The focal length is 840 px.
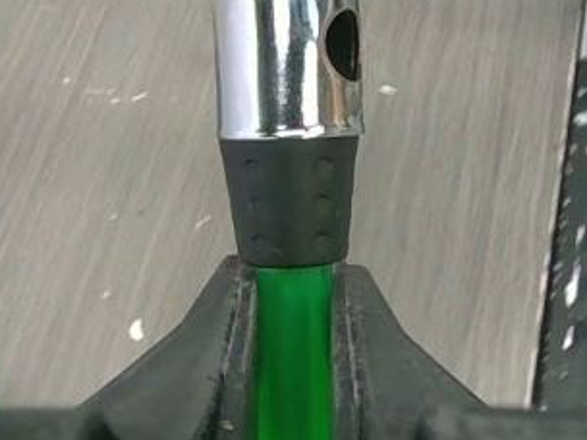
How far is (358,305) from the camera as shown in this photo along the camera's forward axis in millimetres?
115

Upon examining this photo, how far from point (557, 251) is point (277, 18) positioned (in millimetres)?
317

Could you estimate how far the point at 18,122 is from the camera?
1.620 feet

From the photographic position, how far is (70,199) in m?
0.463

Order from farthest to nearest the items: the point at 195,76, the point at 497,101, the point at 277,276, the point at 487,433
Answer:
the point at 195,76
the point at 497,101
the point at 277,276
the point at 487,433

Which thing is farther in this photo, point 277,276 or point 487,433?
point 277,276

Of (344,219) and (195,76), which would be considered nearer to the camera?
(344,219)

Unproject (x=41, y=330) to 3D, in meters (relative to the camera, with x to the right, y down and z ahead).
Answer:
(-0.128, 0.056, 0.430)

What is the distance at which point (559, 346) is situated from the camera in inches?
14.88

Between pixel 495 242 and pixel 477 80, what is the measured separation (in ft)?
0.316

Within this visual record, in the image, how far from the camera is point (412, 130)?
0.442 meters

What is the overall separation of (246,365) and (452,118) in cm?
36.1

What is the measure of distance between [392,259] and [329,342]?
0.978ft

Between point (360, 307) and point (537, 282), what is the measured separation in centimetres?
29.9

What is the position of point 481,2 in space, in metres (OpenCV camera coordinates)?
(0.108, -0.125, 0.471)

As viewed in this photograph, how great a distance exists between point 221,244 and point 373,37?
0.149 m

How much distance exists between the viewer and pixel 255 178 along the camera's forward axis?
11.9 cm

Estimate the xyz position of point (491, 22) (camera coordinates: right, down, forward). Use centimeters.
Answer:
(11.2, -11.2, 46.3)

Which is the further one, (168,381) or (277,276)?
(277,276)

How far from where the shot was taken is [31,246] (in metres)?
0.454

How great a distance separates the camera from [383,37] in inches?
18.61

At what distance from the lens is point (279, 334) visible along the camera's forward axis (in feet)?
0.400

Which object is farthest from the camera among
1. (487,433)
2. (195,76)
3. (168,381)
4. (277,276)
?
(195,76)
